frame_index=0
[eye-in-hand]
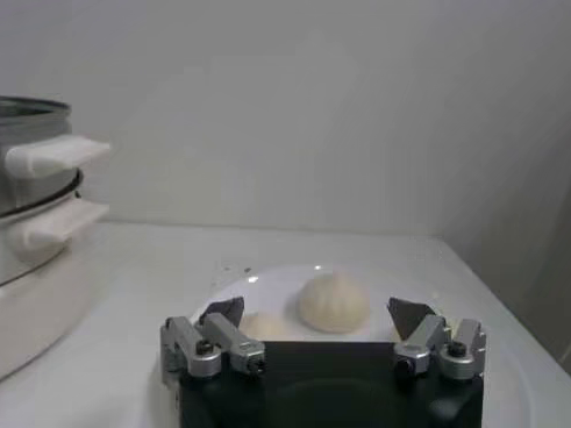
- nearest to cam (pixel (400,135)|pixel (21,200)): pixel (21,200)
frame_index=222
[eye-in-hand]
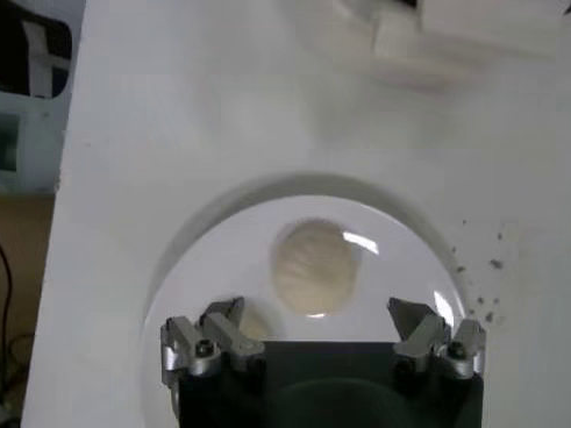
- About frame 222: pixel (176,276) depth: 34.3 centimetres
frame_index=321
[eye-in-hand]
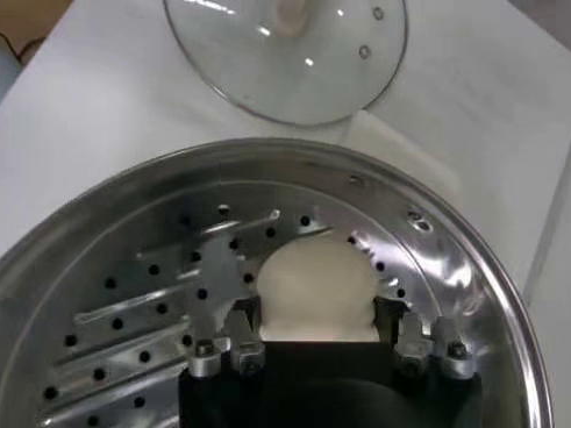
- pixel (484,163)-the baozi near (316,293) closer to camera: the baozi near (316,293)
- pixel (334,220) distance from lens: 25.6 centimetres
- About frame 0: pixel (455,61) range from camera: 60.3 centimetres
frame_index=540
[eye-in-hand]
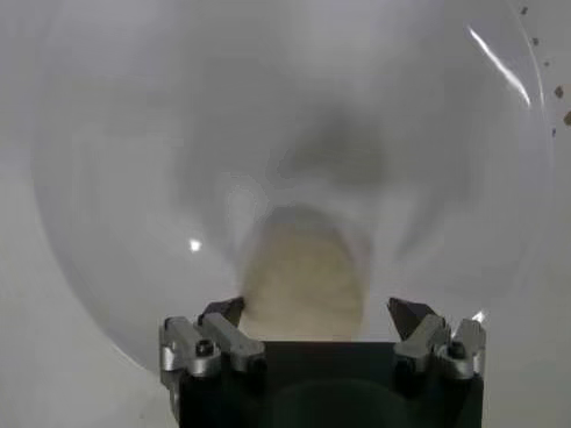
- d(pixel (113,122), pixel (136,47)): 4.6 centimetres
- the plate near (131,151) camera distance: 23.4 centimetres
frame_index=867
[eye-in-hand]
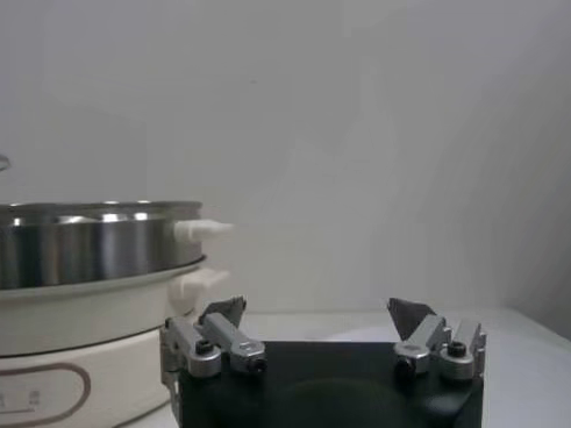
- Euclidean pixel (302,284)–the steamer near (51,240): 50.5 centimetres
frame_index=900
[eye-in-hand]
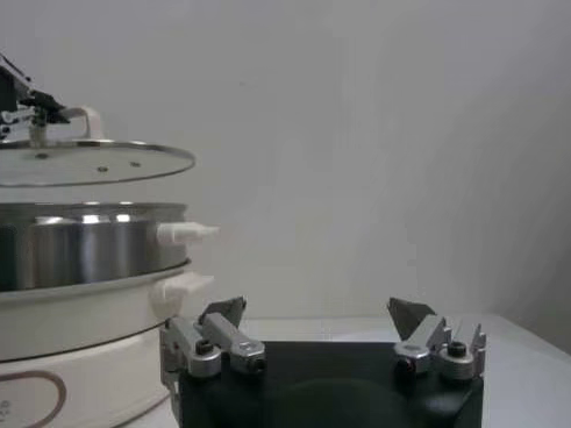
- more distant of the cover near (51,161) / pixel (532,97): pixel (532,97)
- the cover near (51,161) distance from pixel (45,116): 5.0 centimetres
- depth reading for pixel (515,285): 73.6 centimetres
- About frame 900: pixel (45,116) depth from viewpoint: 42.6 centimetres
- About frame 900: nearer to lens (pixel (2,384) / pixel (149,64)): pixel (2,384)
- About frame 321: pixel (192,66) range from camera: 39.7 centimetres
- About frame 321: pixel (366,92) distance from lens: 43.4 centimetres
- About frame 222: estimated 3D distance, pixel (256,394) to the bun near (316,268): 20.6 centimetres
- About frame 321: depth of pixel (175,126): 38.6 centimetres
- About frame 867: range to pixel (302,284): 77.1 centimetres
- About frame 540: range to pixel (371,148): 25.1 centimetres
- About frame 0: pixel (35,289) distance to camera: 34.4 centimetres
